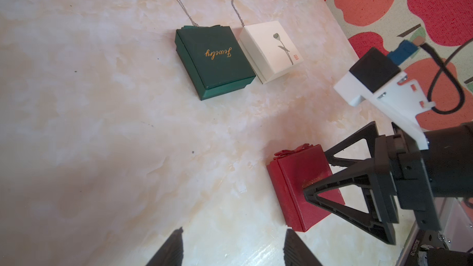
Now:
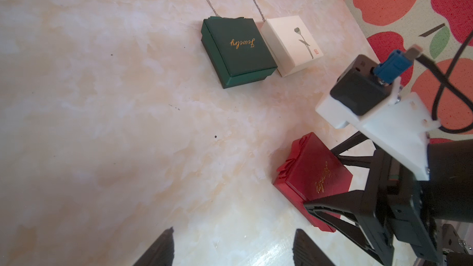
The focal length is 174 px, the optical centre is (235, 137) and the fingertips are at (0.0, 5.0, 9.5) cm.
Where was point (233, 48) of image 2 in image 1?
[208, 59]
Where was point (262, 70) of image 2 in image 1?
[240, 80]
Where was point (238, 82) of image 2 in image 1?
[216, 93]
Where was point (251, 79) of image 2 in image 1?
[229, 89]
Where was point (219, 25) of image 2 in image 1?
[193, 35]
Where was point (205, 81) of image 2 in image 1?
[181, 93]
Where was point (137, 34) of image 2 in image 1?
[104, 47]
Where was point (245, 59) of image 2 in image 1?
[221, 70]
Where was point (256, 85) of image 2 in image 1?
[236, 94]
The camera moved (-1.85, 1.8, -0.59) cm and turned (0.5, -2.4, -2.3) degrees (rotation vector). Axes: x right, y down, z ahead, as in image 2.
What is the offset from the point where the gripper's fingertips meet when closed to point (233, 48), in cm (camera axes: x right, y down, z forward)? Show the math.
In image 1: (208, 59)
Lens distortion: small
With the camera's turn undone = (208, 59) rotated by (-0.5, 2.4, 2.3) degrees = (219, 60)
Shift in x = 219 − 233 = -14 px
Pixels from centre = 219 − 235 = -16 px
Depth = (focal length × move right − pixels from centre × move ahead) ÷ shift = (174 × (-1.85) − (-16) × (-0.59)) ÷ (-14) = (-321.9 − 9.44) ÷ (-14) = -331.34 ÷ (-14) = 23.7 cm
Right of the camera ≈ -0.2 cm
Down from the camera ≈ -11.2 cm
Offset = (right, down, depth) − fingertips = (-0.2, -11.2, 23.7) − (0.0, 5.0, 9.5) = (-0.2, -16.2, 14.2) cm
Would the fingertips close on that exact spot? no
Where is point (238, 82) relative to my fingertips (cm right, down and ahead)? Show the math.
In image 1: (216, 93)
Lens distortion: small
With the camera's turn undone = (216, 93) rotated by (-0.5, 2.4, 2.3) degrees = (225, 94)
Shift in x = 225 − 238 = -13 px
Pixels from centre = 225 − 235 = -10 px
Depth = (focal length × move right − pixels from centre × move ahead) ÷ shift = (174 × (-1.85) − (-10) × (-0.59)) ÷ (-13) = (-321.9 − 5.9) ÷ (-13) = -327.8 ÷ (-13) = 25.2 cm
Right of the camera ≈ 0.5 cm
Down from the camera ≈ -7.4 cm
Offset = (right, down, depth) − fingertips = (0.5, -7.4, 25.2) − (0.0, 5.0, 9.5) = (0.5, -12.4, 15.7) cm
Would the fingertips close on that exact spot? no
